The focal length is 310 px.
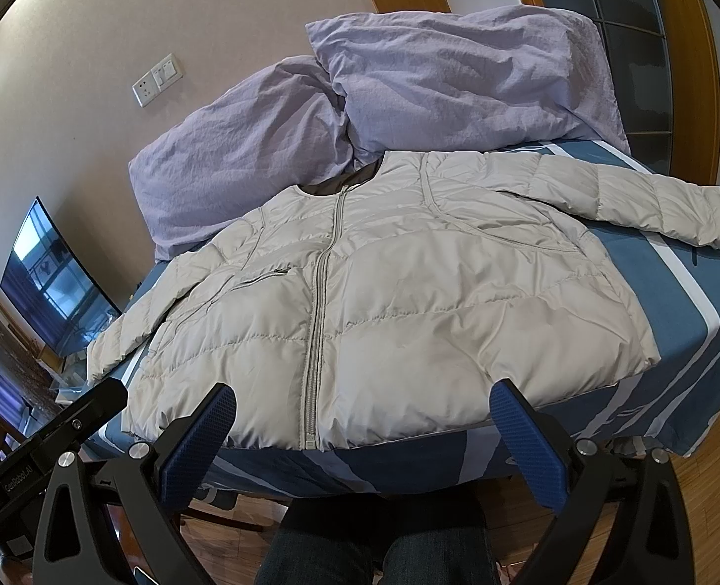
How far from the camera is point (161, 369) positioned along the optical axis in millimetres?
301

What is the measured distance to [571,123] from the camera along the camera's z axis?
0.447 m

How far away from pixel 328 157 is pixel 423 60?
0.955 ft

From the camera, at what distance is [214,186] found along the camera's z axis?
61.6 cm

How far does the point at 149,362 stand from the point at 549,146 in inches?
30.74

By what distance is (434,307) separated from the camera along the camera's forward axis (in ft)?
0.744

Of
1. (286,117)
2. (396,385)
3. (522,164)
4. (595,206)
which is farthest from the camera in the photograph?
(286,117)

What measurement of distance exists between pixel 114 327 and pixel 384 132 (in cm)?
76.0

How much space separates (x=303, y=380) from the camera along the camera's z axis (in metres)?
0.224

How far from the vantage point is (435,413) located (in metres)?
0.174

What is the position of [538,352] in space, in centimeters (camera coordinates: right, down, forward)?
(11.6, 3.9, 17.2)

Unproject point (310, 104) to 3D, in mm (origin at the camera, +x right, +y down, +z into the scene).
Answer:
(-109, -411, 572)

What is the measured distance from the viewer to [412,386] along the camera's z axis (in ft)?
0.606

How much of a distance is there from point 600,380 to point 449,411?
0.362 feet

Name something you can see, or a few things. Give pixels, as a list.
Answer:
- dark screen [51,276]

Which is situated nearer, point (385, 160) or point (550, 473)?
point (550, 473)

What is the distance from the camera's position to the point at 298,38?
528 millimetres

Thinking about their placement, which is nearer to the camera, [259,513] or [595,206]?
[595,206]
